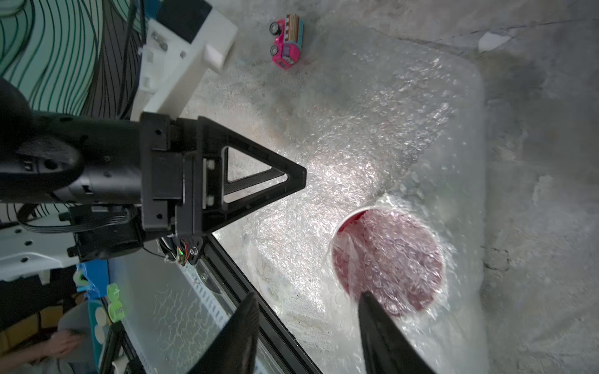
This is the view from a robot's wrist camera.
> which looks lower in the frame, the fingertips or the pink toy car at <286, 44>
the fingertips
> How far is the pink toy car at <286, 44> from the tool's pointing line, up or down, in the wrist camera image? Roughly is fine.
up by 117 mm
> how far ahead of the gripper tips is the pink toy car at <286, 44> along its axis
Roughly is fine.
237 mm
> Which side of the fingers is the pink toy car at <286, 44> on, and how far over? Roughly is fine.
left by 23 mm
